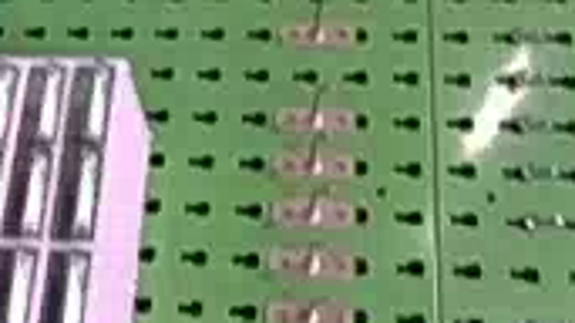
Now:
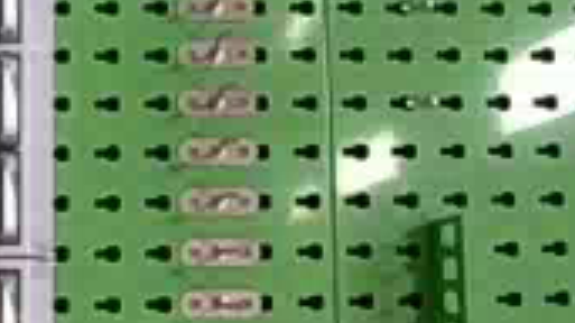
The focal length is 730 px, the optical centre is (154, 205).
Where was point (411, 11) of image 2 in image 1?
[538, 227]
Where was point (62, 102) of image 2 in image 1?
[143, 303]
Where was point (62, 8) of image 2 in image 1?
[152, 205]
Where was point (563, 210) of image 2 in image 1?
out of view
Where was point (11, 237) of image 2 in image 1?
out of view
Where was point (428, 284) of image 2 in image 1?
out of view
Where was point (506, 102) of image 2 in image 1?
out of view
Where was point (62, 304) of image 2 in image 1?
out of view
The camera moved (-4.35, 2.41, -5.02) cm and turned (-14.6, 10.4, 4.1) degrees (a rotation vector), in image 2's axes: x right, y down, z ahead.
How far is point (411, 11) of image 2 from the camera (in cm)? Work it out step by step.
Same point in image 1: (538, 227)
Lens distortion: small
Without the rotation = (538, 227) rotated by (14.6, -10.4, -4.1) degrees = (384, 21)
Shift in x = 384 − 411 = -27 px
Pixels from centre = 384 − 154 = 230 px
Depth = (focal length × move right − pixels from centre × move ahead) ÷ shift = (730 × (-4.35) − 230 × (-5.02)) ÷ (-27) = (-3175.5 − (-1154.6)) ÷ (-27) = -2020.9 ÷ (-27) = 74.8 cm
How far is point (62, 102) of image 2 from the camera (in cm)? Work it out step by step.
Same point in image 1: (143, 303)
Lens distortion: small
Without the rotation = (143, 303) rotated by (14.6, -10.4, -4.1) degrees = (9, 121)
Shift in x = 9 − 62 = -53 px
Pixels from centre = 9 − 154 = -145 px
Depth = (focal length × move right − pixels from centre × move ahead) ÷ shift = (730 × (-4.35) − (-145) × (-5.02)) ÷ (-53) = (-3175.5 − 727.9) ÷ (-53) = -3903.4 ÷ (-53) = 73.6 cm
